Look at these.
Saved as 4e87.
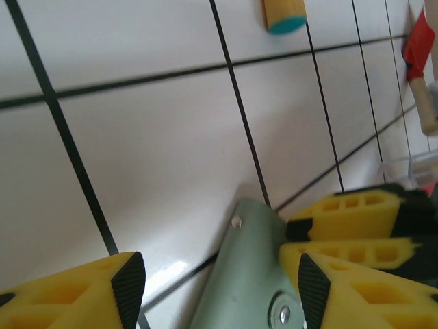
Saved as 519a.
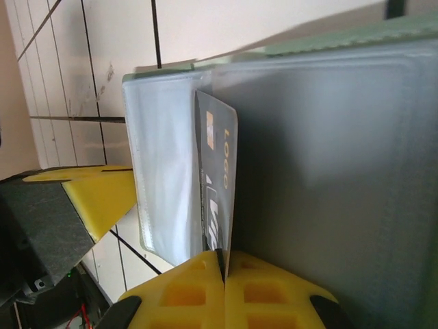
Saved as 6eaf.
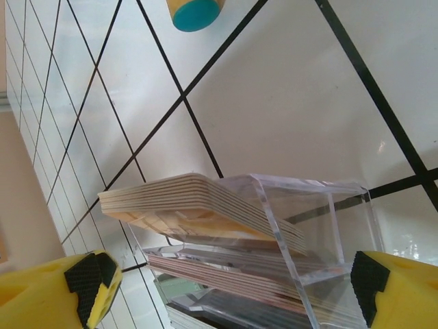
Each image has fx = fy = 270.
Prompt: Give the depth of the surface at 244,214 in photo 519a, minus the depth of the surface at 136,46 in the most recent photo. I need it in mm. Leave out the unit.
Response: -113

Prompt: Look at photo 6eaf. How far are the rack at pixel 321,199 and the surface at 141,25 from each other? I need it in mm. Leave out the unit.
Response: 175

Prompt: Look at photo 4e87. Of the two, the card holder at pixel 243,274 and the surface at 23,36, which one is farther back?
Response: card holder at pixel 243,274

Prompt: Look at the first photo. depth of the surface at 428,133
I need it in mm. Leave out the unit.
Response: 326

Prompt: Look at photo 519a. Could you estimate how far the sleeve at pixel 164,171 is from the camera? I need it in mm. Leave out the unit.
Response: 130

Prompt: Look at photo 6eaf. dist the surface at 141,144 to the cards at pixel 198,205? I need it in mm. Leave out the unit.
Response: 181

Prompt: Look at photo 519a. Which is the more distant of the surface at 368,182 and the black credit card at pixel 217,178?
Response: black credit card at pixel 217,178

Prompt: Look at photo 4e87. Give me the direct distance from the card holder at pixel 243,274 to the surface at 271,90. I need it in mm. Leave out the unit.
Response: 120

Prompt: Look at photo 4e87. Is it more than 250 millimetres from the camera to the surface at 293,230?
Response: no

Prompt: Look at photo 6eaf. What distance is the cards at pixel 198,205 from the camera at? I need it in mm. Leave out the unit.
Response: 74

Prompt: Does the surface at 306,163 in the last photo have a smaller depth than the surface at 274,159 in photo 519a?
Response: no

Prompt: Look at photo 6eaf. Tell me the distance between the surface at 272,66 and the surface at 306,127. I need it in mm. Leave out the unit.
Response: 34

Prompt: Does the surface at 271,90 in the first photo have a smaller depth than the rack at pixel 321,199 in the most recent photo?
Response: no

